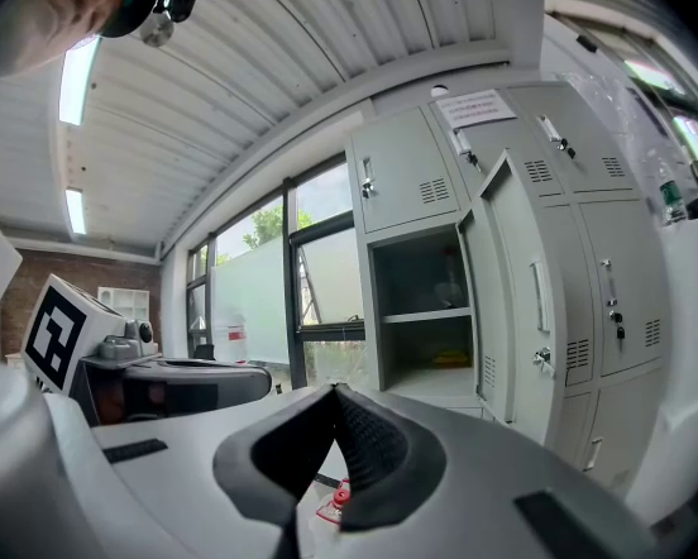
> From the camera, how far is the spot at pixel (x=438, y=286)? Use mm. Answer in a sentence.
The spot at pixel (x=438, y=286) is at a depth of 697 mm.
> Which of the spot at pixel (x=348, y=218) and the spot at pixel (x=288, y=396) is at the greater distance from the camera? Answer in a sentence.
Depth comparison of the spot at pixel (x=348, y=218) and the spot at pixel (x=288, y=396): the farther is the spot at pixel (x=348, y=218).
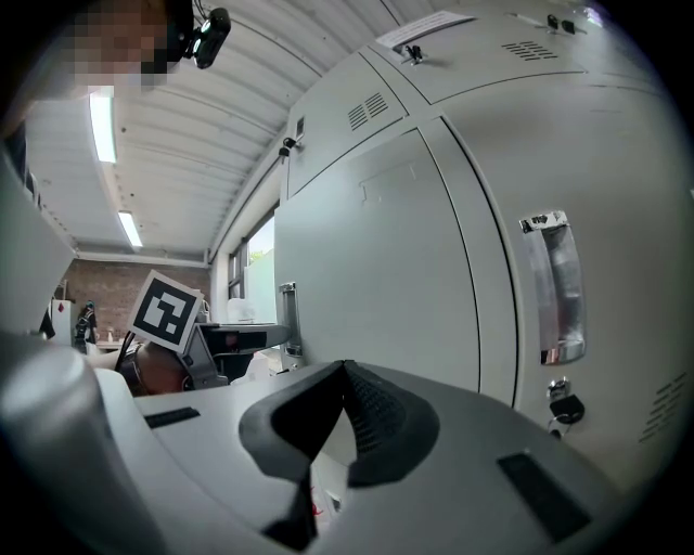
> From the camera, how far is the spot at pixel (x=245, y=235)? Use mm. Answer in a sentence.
The spot at pixel (x=245, y=235) is at a depth of 2516 mm.
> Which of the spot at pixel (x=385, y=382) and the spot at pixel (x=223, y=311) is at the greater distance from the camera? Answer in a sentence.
Depth comparison of the spot at pixel (x=385, y=382) and the spot at pixel (x=223, y=311): the farther is the spot at pixel (x=223, y=311).
